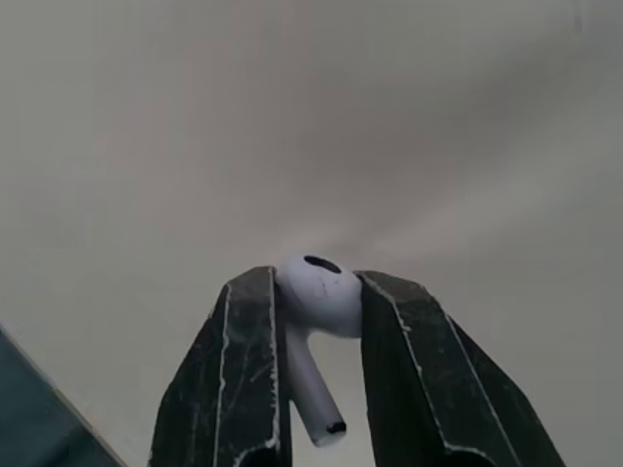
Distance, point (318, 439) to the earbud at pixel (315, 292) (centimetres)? 2.3 centimetres.
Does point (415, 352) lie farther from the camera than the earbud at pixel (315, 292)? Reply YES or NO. NO.
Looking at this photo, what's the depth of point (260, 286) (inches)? 3.3 inches.
